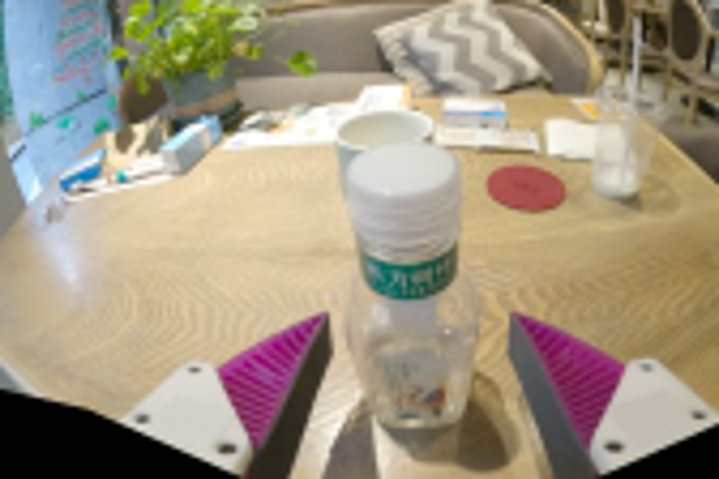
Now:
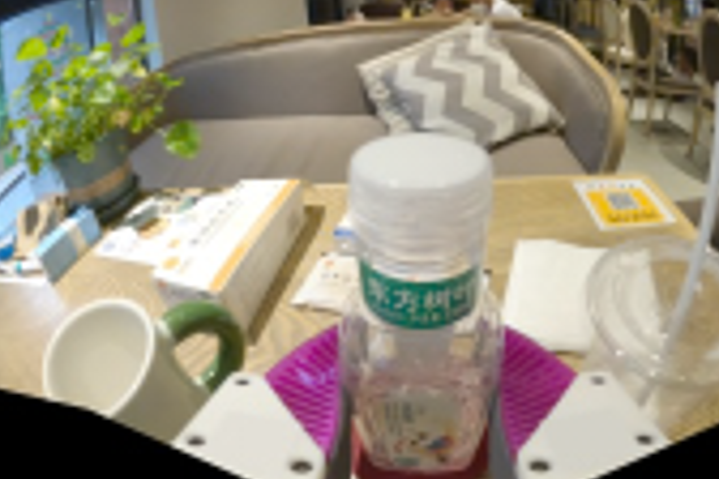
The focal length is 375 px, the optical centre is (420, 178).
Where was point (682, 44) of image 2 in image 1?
[654, 21]
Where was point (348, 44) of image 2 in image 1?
[365, 12]
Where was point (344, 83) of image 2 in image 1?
[362, 45]
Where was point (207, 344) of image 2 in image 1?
hidden
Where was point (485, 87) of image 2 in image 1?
[488, 49]
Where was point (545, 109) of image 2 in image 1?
[536, 67]
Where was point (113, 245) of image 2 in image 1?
[242, 142]
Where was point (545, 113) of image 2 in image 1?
[536, 70]
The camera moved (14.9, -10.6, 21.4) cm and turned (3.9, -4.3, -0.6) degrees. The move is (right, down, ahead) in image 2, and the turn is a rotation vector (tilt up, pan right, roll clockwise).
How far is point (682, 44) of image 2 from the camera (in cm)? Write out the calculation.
Same point in image 1: (654, 21)
Lens distortion: too large to triangulate
Depth by eye ≈ 299.5 cm
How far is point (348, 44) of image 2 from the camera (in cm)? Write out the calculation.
Same point in image 1: (365, 12)
Lens distortion: too large to triangulate
Depth by eye ≈ 125.9 cm
